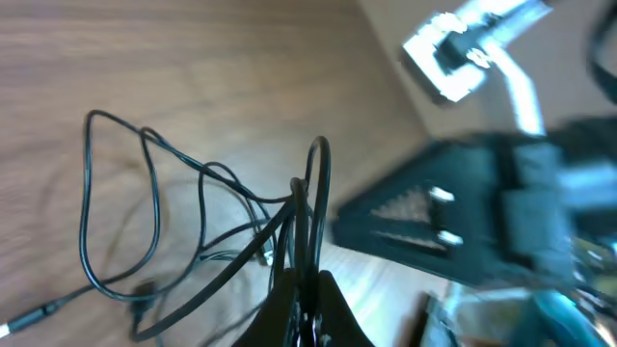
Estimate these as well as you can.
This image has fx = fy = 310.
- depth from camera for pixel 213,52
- Approx. 358mm
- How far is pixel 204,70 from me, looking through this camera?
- Approx. 341mm
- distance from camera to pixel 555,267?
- Approx. 121mm
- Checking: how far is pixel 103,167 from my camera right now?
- Approx. 238mm
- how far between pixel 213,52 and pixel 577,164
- Approx. 346mm
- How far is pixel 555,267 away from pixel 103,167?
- Approx. 284mm
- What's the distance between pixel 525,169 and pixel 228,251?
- Approx. 243mm
